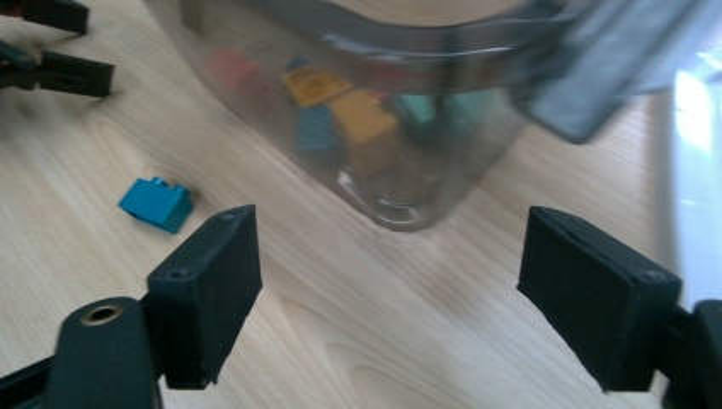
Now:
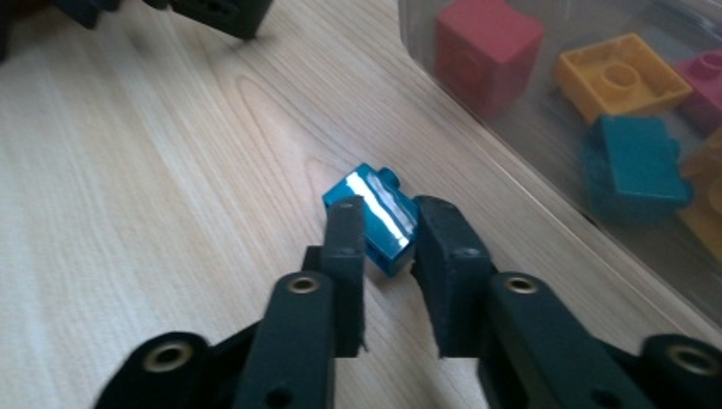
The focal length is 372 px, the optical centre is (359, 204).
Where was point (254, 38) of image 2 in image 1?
[109, 94]
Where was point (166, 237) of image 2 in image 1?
[57, 230]
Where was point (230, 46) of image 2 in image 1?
[93, 103]
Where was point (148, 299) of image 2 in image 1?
[49, 266]
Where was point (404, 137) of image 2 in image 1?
[205, 141]
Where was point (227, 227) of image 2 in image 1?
[95, 216]
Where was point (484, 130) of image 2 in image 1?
[253, 128]
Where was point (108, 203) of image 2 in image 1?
[16, 219]
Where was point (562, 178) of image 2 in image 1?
[295, 147]
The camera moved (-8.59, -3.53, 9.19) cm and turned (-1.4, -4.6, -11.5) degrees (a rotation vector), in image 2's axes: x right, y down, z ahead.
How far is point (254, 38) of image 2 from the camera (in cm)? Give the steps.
Same point in image 1: (109, 94)
Lens distortion: small
With the camera's turn undone = (109, 94) rotated by (1.4, 4.6, 11.5) degrees = (174, 46)
Parallax in x = 174 - 254 = -80 px
Pixels from centre = 174 - 359 = -185 px
Depth = (focal length × move right - pixels from centre × move ahead) / parallax = (372 × (-8.59) - (-185) × 9.19) / (-80) = (-3195.48 - (-1700.15)) / (-80) = -1495.33 / (-80) = 18.7 cm
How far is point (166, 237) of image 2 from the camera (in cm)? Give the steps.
Same point in image 1: (57, 230)
Lens distortion: small
With the camera's turn undone = (57, 230) rotated by (1.4, 4.6, 11.5) degrees = (105, 165)
Parallax in y = 165 - 237 = -72 px
Pixels from centre = 165 - 204 = -39 px
Depth = (focal length × move down - pixels from centre × move ahead) / parallax = (372 × (-3.53) - (-39) × 9.19) / (-72) = (-1313.16 - (-358.41)) / (-72) = -954.75 / (-72) = 13.3 cm
